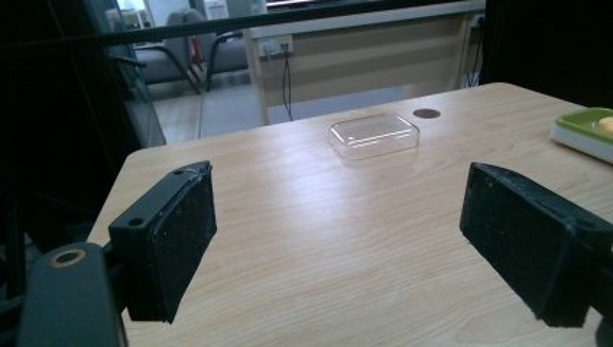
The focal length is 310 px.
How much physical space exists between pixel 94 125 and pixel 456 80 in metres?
1.605

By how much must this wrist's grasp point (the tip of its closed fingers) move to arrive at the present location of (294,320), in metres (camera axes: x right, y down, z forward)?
(-0.021, 0.126, 0.172)

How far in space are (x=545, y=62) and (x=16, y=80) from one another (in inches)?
75.06

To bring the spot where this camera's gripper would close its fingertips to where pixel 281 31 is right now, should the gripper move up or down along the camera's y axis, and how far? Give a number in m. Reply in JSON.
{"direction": "up", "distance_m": 0.554}

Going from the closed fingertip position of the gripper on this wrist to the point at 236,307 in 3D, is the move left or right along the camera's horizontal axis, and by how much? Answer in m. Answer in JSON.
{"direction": "left", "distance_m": 0.078}

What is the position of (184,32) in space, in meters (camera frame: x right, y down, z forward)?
(-0.373, -0.431, 0.951)

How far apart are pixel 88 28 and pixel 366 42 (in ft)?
3.390

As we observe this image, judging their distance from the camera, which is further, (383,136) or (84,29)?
(84,29)

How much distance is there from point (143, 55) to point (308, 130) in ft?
9.318

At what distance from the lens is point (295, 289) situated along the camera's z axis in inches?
12.37

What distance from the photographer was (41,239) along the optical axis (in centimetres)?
117.6

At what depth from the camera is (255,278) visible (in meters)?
0.332

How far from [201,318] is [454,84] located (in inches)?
62.62

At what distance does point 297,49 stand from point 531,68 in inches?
35.70

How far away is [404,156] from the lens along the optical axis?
1.674 feet

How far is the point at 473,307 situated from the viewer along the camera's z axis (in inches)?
10.83

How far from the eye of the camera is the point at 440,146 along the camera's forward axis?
1.726 ft

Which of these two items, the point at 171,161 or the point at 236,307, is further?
the point at 171,161

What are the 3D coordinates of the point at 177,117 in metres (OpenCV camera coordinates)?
(-1.177, -0.509, 2.844)

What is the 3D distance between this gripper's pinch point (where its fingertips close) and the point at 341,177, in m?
0.369

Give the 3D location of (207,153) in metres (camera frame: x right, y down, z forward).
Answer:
(-0.191, -0.038, 0.604)

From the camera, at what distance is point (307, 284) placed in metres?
0.318

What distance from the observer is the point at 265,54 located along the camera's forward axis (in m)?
1.245

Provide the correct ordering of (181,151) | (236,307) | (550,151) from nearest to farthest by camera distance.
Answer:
(236,307) → (550,151) → (181,151)

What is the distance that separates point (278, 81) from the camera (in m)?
1.325

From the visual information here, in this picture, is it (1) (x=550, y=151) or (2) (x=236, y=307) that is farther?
(1) (x=550, y=151)

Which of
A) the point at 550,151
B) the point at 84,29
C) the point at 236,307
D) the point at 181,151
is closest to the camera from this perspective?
the point at 236,307
